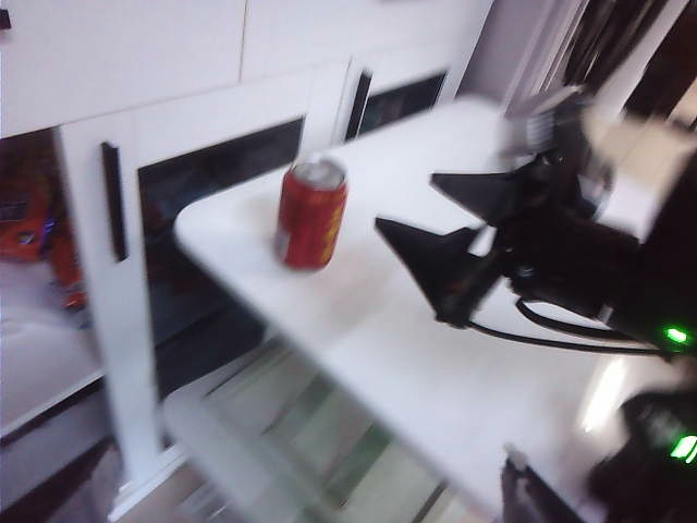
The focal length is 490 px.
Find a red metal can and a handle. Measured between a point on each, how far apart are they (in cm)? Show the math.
Red metal can: pixel (313, 193), depth ≈ 45.6 cm
Handle: pixel (110, 153), depth ≈ 47.6 cm
Gap across the image ≈ 19.9 cm
Depth gap = 47.6 − 45.6 = 2.0 cm
Distance = √(gap across the image² + depth gap²) = √(19.9² + 2.0²) = 20.0 cm
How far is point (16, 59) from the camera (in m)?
0.366
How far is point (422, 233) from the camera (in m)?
0.314
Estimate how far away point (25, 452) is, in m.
0.982
